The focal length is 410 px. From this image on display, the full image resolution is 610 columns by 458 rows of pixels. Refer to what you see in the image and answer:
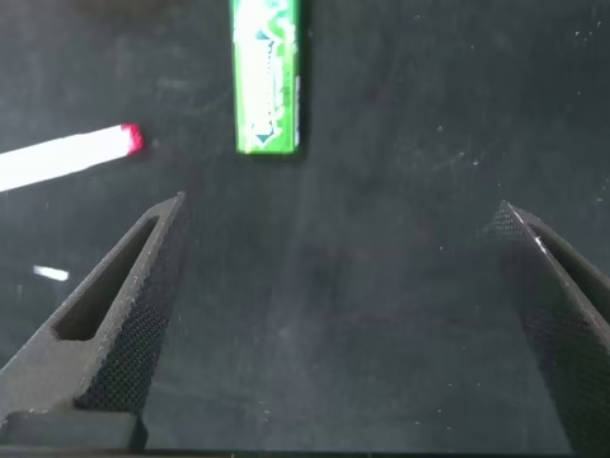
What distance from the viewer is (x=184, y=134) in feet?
0.710

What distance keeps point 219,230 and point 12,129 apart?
0.121 metres

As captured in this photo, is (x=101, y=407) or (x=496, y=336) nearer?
(x=101, y=407)

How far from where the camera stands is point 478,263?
23.3 centimetres

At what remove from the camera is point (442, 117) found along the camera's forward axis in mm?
208

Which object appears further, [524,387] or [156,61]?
[524,387]

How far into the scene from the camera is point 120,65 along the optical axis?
0.207m

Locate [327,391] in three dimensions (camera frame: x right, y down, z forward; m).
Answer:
(0.015, 0.106, 0.268)

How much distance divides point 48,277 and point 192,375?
0.107 m

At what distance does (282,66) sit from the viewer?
18.7 centimetres

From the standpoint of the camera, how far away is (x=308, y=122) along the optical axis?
21.2cm

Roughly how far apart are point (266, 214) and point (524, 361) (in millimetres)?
184

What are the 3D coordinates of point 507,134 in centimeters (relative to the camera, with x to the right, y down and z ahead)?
(10.4, -4.8, 20.9)

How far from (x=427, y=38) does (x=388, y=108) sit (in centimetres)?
3.6

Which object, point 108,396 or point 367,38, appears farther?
point 367,38

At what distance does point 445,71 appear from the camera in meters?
0.201

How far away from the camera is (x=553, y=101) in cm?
20.3
